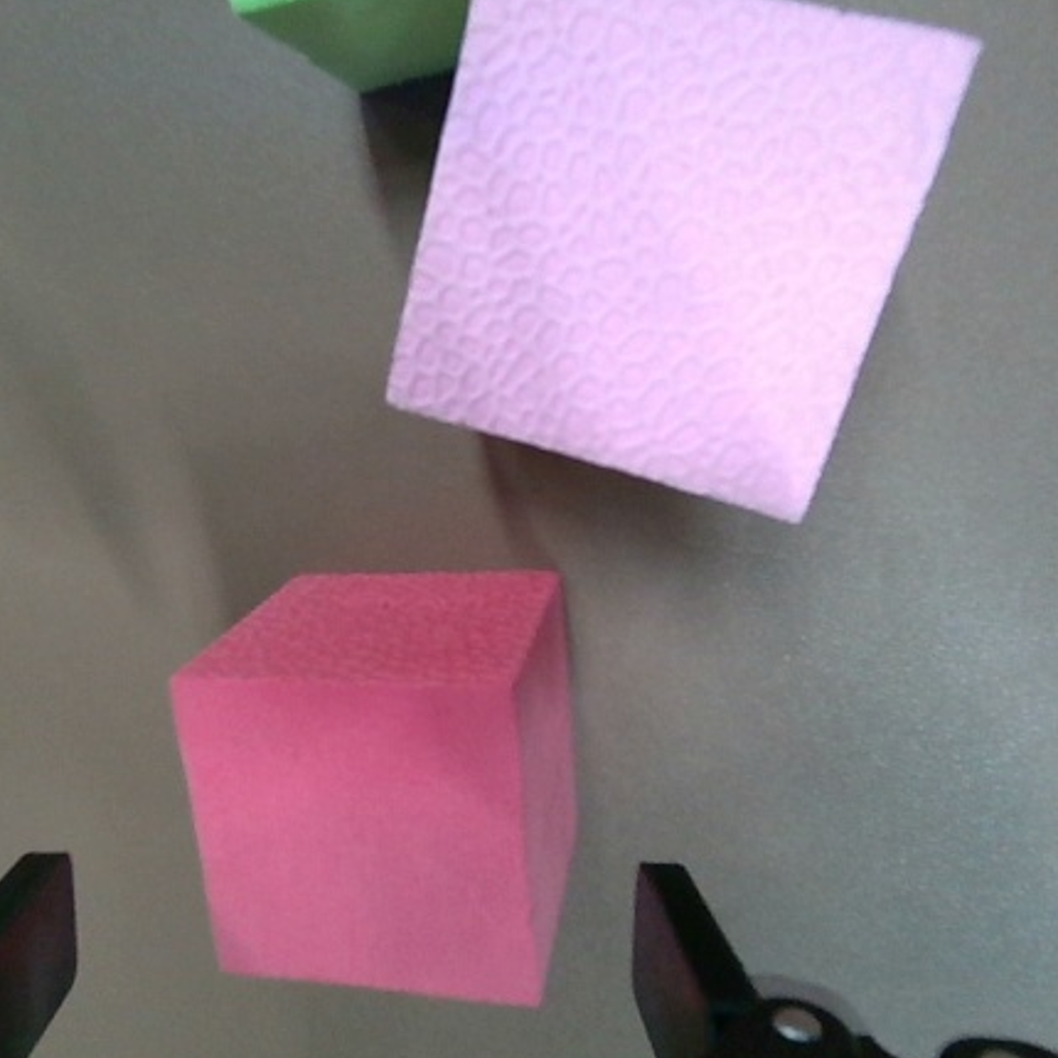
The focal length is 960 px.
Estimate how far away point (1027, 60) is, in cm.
15.9
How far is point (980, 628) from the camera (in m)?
0.184
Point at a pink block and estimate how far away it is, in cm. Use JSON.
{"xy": [377, 724], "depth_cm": 15.4}
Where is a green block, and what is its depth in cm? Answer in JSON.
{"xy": [377, 15], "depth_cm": 14.2}
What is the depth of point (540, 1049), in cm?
23.3
